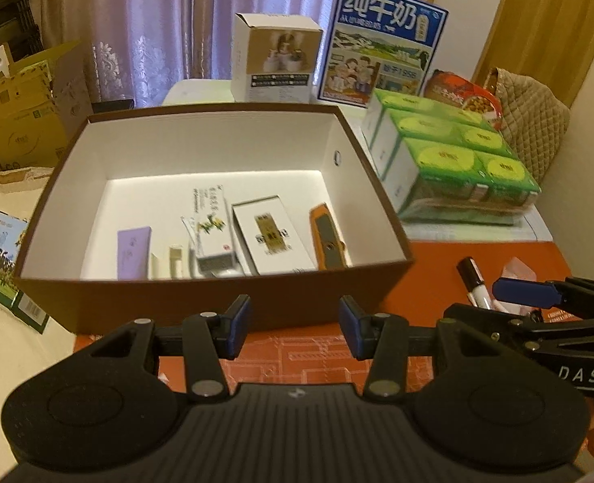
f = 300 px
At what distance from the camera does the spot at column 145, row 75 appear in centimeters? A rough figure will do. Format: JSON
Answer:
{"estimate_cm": 129}
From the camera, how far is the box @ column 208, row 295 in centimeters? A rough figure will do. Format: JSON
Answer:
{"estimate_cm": 22}
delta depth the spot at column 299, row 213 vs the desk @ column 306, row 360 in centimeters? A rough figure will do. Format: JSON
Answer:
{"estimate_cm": 12}
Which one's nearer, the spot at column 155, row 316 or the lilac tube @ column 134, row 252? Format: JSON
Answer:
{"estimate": "spot at column 155, row 316"}
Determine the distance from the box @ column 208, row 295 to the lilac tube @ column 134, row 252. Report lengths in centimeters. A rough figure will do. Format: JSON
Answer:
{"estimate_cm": 16}
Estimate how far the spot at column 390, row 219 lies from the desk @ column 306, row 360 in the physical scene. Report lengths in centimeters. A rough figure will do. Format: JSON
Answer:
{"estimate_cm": 16}
